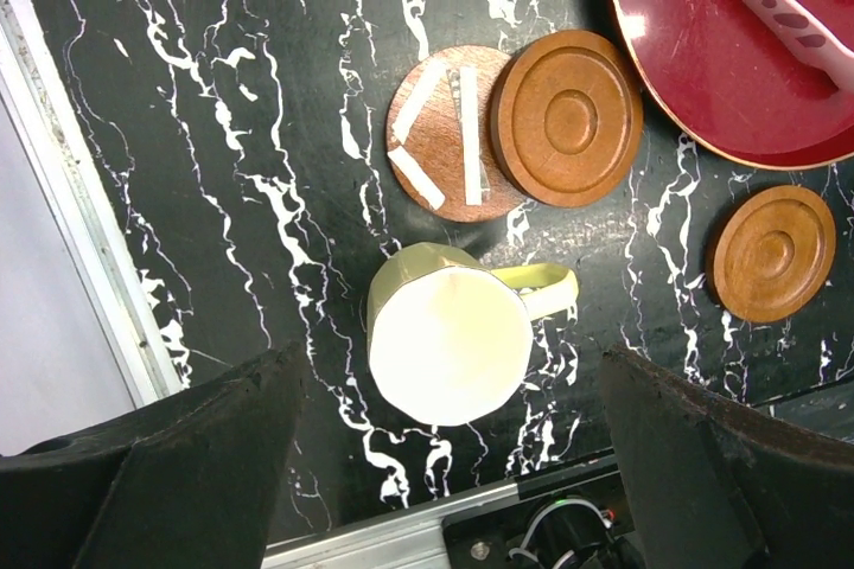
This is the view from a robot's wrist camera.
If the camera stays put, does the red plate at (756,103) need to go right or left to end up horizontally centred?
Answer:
left
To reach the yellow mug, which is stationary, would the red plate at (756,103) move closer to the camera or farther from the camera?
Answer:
closer
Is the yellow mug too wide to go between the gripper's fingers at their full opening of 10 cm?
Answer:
no
